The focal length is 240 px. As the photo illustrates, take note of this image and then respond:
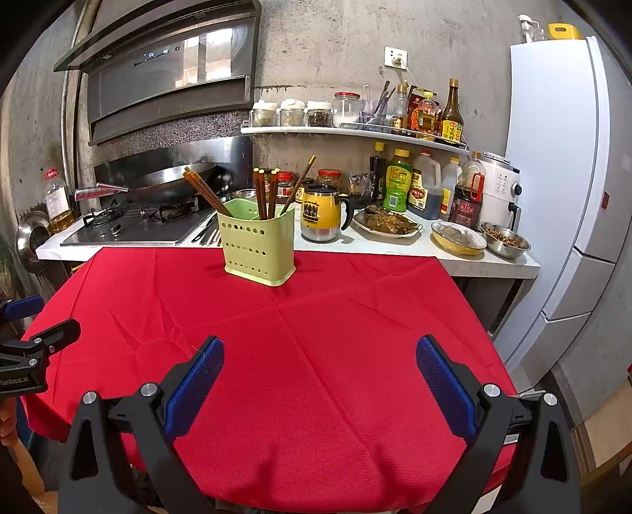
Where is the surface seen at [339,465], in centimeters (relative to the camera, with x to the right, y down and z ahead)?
(2.2, 20.4, 19.5)

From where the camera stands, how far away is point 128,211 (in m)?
0.80

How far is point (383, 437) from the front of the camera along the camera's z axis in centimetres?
22.2

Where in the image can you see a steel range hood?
(170, 75)

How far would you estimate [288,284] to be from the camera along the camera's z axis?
1.508 feet

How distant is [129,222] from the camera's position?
0.70 metres

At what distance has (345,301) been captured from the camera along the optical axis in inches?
16.80

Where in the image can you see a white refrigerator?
[553, 178]

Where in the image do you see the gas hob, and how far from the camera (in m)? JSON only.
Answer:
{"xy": [134, 229], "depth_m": 0.644}

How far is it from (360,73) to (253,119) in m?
0.42

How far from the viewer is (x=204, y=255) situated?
53.2cm

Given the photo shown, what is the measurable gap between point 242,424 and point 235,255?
0.31 m

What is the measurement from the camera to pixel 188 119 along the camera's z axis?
0.74 m

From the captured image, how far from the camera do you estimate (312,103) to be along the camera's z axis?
664mm

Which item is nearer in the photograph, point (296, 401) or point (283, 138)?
point (296, 401)

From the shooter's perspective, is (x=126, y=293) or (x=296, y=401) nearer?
(x=296, y=401)

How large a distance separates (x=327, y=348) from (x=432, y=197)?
722 millimetres

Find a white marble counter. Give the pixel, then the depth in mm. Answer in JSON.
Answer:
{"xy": [379, 247], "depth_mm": 612}

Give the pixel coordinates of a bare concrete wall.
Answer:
[324, 51]

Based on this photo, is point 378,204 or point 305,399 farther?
point 378,204

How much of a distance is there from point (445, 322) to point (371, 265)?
0.678 feet

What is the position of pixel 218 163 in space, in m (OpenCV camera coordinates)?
(-0.401, -0.428, 0.846)
